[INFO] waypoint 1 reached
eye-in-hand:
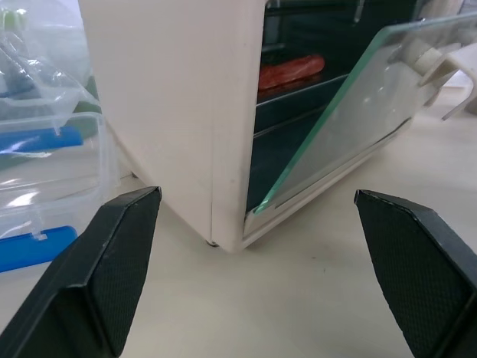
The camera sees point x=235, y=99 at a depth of 13 cm.
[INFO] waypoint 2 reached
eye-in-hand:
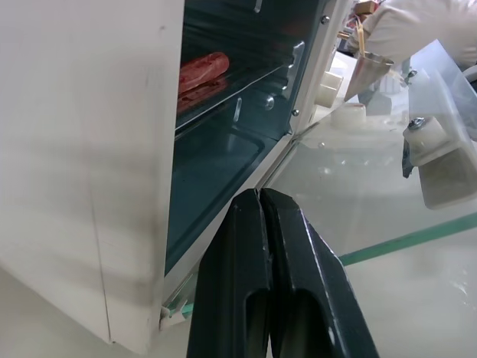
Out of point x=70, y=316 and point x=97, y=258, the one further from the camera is point x=70, y=316.
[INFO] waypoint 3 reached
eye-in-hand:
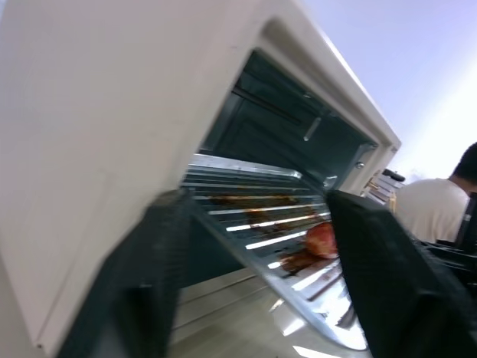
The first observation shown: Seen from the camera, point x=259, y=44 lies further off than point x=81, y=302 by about 6 cm.
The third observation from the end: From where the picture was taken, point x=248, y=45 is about 12 cm away.
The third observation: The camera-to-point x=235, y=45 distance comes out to 10 cm.
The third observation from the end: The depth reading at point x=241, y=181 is 15 cm.
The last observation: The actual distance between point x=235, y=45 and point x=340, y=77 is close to 9 cm.
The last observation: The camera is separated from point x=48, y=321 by 14 cm.
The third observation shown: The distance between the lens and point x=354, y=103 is 21 cm.
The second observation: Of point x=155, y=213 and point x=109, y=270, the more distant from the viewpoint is point x=109, y=270.
